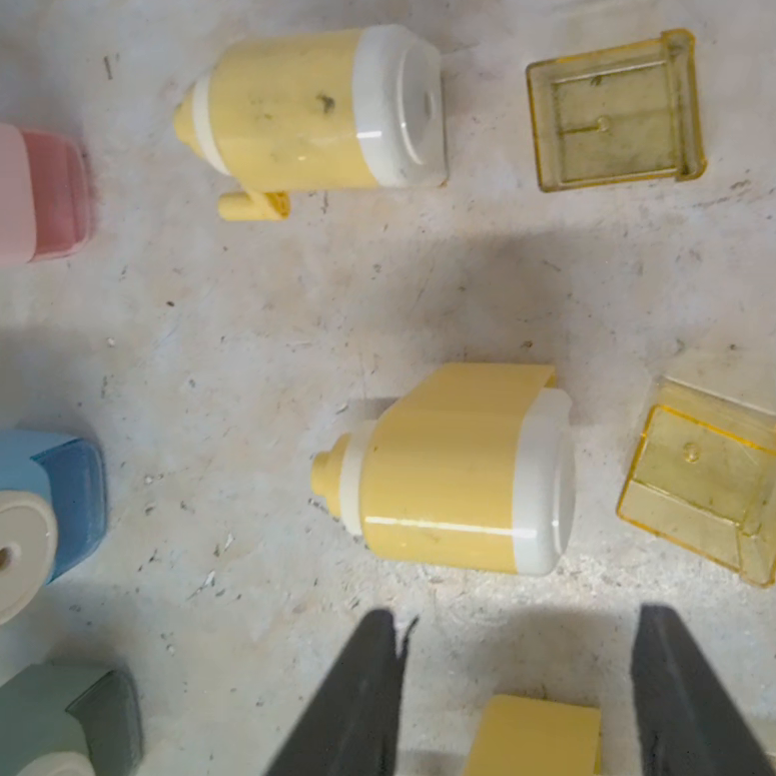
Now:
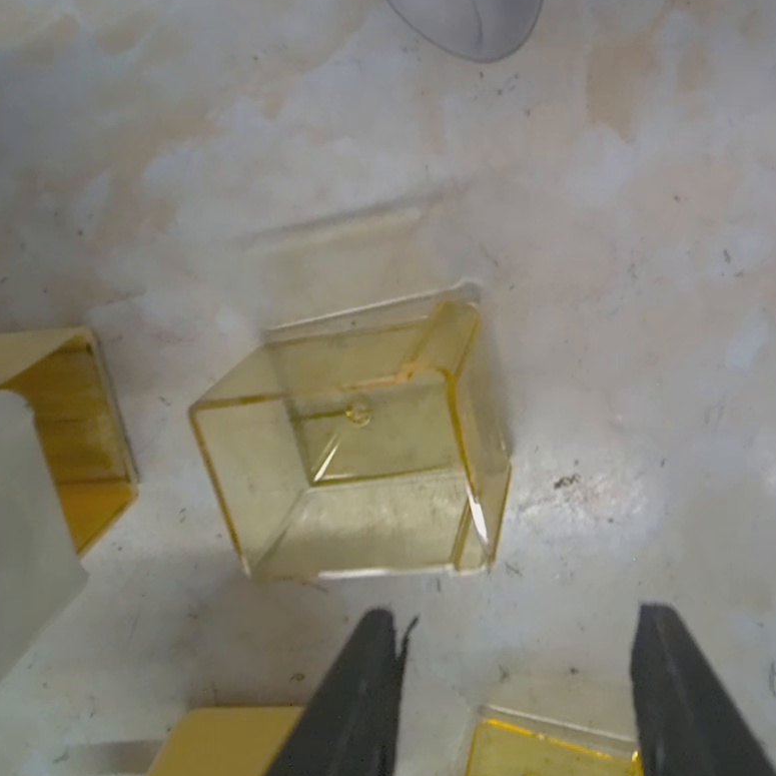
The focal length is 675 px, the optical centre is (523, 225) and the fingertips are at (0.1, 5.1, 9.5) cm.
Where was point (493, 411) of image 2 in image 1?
[694, 127]
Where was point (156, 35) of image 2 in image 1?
out of view
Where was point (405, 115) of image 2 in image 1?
out of view
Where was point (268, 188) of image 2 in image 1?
out of view
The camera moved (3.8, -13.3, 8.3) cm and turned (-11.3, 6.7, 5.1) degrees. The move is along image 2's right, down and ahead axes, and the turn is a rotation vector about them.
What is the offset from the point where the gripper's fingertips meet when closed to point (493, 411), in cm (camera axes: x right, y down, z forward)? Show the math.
In image 1: (694, 127)
Lens distortion: small
Corrected for the turn = (694, 127) rotated by (11.3, -6.7, -5.1) degrees = (603, -23)
Shift in y = -23 − 411 = -434 px
Pixels from centre = -23 − 225 = -248 px
Depth = (focal length × move down − pixels from centre × move ahead) / shift = (675 × (-13.3) − (-248) × 8.3) / (-434) = (-8977.5 − (-2058.4)) / (-434) = -6919.1 / (-434) = 15.9 cm
Right of the camera ≈ -0.7 cm
Down from the camera ≈ 4.1 cm
Offset = (right, down, depth) − fingertips = (-0.7, 4.1, 15.9) − (0.1, 5.1, 9.5) = (-0.8, -1.0, 6.4) cm
If I closed now, would that point be between the fingertips? no
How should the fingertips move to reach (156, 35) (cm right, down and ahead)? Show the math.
In image 1: out of view, so can't triangulate
Depth ≈ 15.0 cm
Right of the camera ≈ -8.2 cm
Down from the camera ≈ -4.0 cm
Offset = (right, down, depth) − fingertips = (-8.2, -4.0, 15.0) − (0.1, 5.1, 9.5) = (-8.3, -9.1, 5.5) cm
If I closed now, would that point be between the fingertips? no
